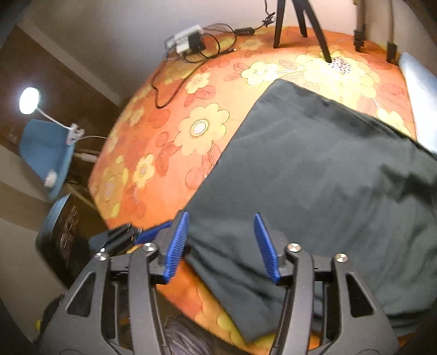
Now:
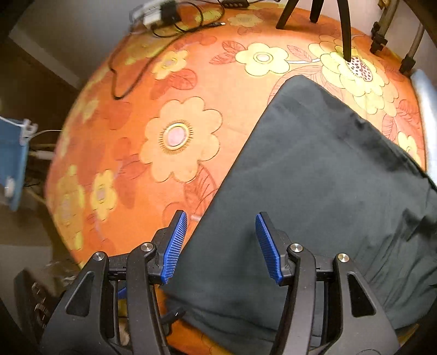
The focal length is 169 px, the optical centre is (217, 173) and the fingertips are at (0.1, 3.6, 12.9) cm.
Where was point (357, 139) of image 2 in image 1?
[325, 115]
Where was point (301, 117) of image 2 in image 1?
[278, 106]
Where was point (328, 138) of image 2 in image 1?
[300, 117]
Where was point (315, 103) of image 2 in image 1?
[289, 95]
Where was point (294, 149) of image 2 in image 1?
[272, 126]
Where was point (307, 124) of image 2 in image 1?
[283, 110]
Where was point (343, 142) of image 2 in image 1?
[313, 118]
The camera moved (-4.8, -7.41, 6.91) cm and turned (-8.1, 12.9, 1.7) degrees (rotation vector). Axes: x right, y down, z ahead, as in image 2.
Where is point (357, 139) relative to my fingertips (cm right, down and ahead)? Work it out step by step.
In image 1: (325, 115)
Lens distortion: too large to triangulate
Estimated depth ≈ 12.8 cm
Right of the camera ≈ 14.6 cm
Down from the camera ≈ -3.5 cm
Offset = (right, down, depth) - fingertips = (14.6, -3.5, 12.8) - (0.1, 3.6, 12.9) = (14.5, -7.1, -0.1) cm
Would the fingertips close on that exact spot? no
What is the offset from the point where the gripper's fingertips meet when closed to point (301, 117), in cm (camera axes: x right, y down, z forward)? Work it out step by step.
In image 1: (278, 106)
Lens distortion: noticeable, but triangulation still works here
Corrected for the turn = (278, 106) rotated by (8.1, -12.9, -1.7) degrees = (238, 80)
Disparity in x = 238 - 301 = -63 px
Pixels from centre = 238 - 217 = 21 px
Depth = (focal length · move right - pixels from centre · move ahead) / disparity = (169 · (-4.8) - 21 · 6.91) / (-63) = (-811.2 - 145.11) / (-63) = -956.31 / (-63) = 15.2 cm
Right of the camera ≈ 8.7 cm
Down from the camera ≈ -5.8 cm
Offset = (right, down, depth) - fingertips = (8.7, -5.8, 15.2) - (0.1, 3.6, 12.9) = (8.6, -9.4, 2.3) cm
Would the fingertips close on that exact spot? no
